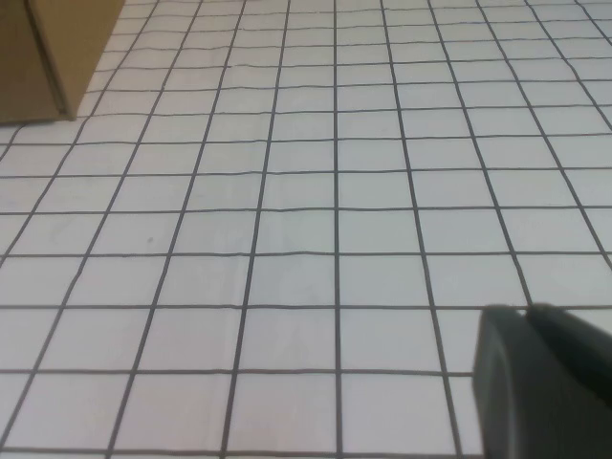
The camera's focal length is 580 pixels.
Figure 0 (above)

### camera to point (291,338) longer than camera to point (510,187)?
no

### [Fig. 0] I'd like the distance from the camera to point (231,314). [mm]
294

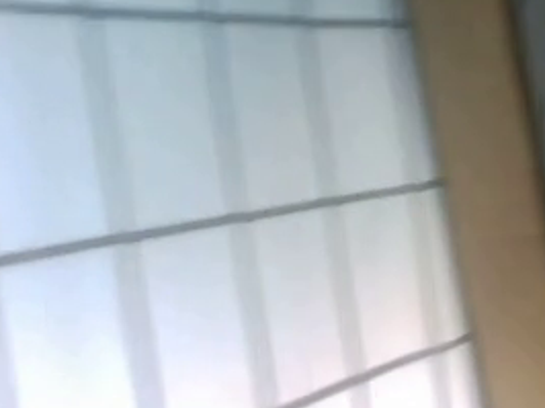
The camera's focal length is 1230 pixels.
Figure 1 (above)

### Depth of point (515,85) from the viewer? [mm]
352

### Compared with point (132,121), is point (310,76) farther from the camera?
yes

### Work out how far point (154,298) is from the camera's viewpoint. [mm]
277

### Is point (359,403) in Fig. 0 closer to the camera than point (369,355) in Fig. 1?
yes

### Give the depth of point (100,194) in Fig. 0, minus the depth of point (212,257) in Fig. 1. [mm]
81

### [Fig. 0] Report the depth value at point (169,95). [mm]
469

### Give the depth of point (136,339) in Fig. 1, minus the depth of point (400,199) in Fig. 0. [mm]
-85

